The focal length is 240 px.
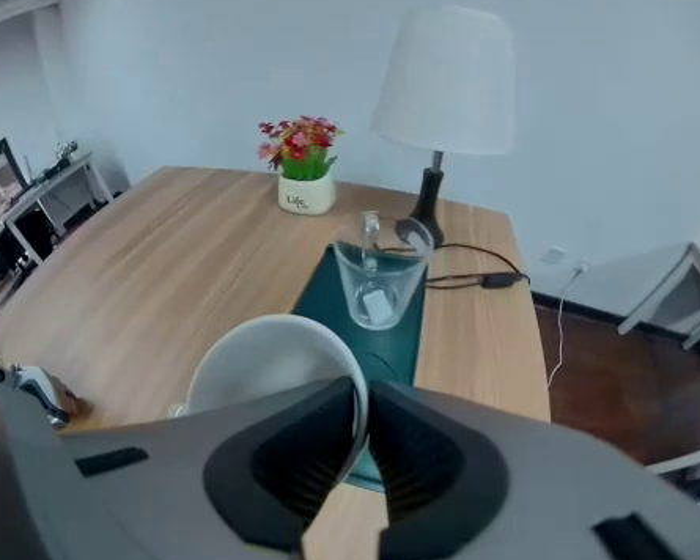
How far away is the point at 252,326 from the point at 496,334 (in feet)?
1.071

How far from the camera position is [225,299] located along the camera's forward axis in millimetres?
352

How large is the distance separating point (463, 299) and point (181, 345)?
1.402 feet

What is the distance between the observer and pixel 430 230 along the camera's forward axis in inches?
16.25

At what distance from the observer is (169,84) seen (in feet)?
3.002

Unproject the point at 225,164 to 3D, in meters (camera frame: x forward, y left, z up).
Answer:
(1.169, 0.716, 0.650)

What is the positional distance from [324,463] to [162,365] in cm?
32.2

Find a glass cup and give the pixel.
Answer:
[376,279]

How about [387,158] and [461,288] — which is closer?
[461,288]

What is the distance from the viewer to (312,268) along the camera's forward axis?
0.396 m

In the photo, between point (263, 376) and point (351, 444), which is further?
point (263, 376)

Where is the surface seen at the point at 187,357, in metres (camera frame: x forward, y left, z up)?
(0.288, 0.225, -0.111)

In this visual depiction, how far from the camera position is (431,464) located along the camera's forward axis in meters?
0.066

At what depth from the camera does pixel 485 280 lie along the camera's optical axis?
0.353 m

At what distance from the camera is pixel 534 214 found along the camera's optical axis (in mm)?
873

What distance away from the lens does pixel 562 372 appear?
936 millimetres

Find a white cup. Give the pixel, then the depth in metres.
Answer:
[263, 364], 0.125 metres

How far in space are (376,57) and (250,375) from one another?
103.9cm

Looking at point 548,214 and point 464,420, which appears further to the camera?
point 548,214
